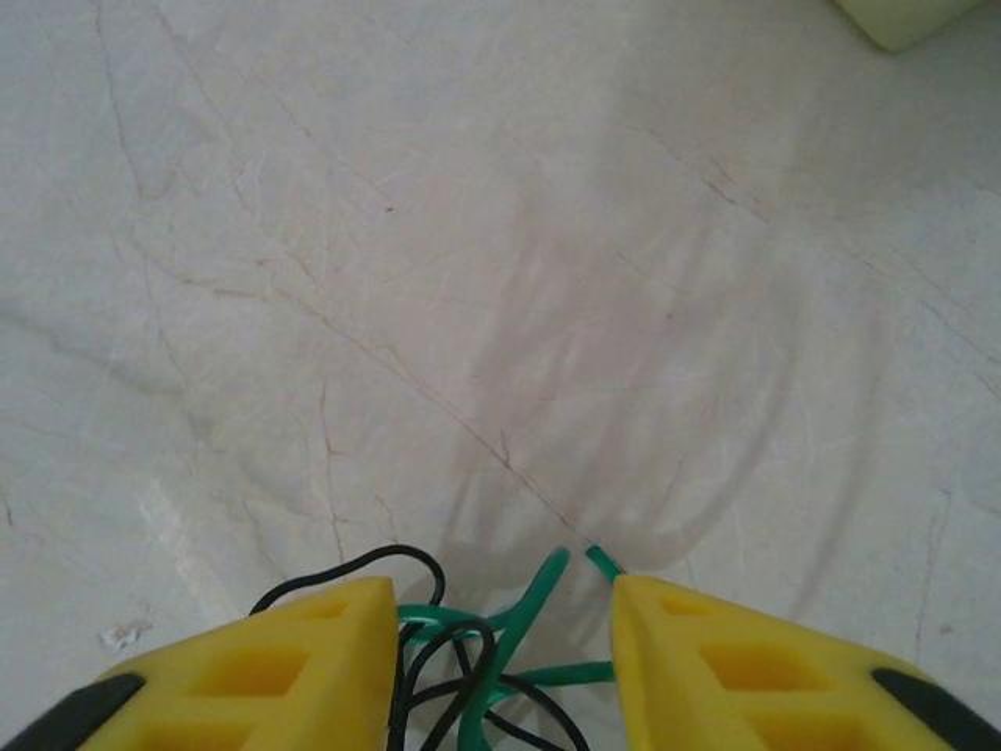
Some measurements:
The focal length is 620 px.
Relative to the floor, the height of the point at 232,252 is 0 millimeters.
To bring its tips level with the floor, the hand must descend 37 millimeters.
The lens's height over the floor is 135 millimeters.
